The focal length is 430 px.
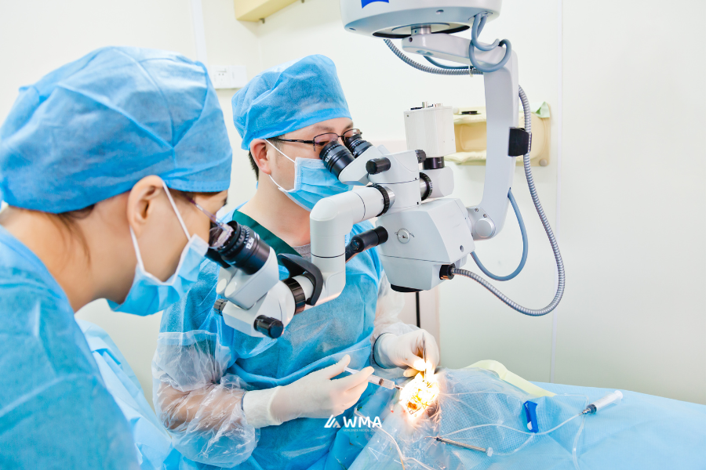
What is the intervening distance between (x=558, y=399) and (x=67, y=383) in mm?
1106

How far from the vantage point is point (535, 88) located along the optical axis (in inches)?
58.4

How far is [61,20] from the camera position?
6.51 feet

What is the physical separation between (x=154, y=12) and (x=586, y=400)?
8.34ft

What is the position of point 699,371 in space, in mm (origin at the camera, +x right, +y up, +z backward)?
(1034, -409, -1291)

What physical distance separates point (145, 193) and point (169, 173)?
0.05 metres

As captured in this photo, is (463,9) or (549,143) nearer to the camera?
(463,9)

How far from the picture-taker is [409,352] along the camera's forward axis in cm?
128

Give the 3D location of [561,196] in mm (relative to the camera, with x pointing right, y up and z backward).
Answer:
(719, 134, -1493)

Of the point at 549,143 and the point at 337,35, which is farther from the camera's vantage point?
the point at 337,35

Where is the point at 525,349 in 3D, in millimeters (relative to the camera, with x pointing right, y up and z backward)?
(684, -454, -1709)

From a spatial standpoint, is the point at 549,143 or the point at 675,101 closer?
the point at 675,101

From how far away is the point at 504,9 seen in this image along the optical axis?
1.52 m

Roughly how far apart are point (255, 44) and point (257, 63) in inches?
4.5

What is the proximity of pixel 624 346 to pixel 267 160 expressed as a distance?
1.30 m

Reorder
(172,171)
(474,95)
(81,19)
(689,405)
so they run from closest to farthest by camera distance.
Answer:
(172,171)
(689,405)
(474,95)
(81,19)

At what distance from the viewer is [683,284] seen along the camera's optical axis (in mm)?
1281

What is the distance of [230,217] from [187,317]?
32 cm

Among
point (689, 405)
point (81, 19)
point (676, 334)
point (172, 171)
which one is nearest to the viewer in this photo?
point (172, 171)

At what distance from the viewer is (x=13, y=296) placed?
0.52 m

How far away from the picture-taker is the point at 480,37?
5.44 ft

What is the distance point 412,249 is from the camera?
83cm
